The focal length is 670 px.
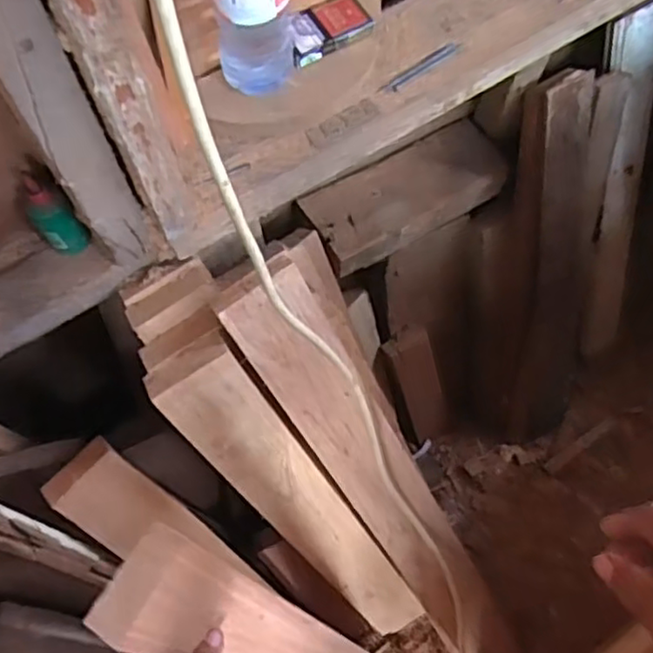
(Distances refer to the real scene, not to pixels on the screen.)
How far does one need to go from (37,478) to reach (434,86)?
623mm

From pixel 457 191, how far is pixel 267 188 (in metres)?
0.391

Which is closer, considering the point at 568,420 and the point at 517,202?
the point at 517,202

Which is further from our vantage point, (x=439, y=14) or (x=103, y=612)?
(x=439, y=14)

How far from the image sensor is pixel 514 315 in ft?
3.723

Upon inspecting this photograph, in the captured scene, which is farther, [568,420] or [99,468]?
[568,420]

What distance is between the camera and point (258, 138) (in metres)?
0.685

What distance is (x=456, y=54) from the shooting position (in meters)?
0.742

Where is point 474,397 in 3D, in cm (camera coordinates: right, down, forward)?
(28.0, 13.5, 127.6)

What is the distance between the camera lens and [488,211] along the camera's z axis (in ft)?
3.409

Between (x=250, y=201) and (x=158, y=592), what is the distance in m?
0.382

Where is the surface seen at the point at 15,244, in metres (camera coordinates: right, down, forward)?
(-0.319, -0.084, 0.688)

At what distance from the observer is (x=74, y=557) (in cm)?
74.5

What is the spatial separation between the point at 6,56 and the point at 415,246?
2.558 feet

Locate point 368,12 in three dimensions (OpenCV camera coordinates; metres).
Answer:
(0.045, -0.334, 0.714)

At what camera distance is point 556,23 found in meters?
0.771

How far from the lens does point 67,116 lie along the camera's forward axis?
47.9cm

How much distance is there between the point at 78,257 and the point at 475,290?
666 millimetres

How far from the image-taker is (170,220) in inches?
24.69

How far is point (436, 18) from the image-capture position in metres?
0.739

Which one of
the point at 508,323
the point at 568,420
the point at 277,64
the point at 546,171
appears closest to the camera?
the point at 277,64

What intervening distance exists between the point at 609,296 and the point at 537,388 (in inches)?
11.11

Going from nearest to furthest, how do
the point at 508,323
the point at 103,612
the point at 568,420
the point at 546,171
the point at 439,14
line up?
the point at 103,612, the point at 439,14, the point at 546,171, the point at 508,323, the point at 568,420
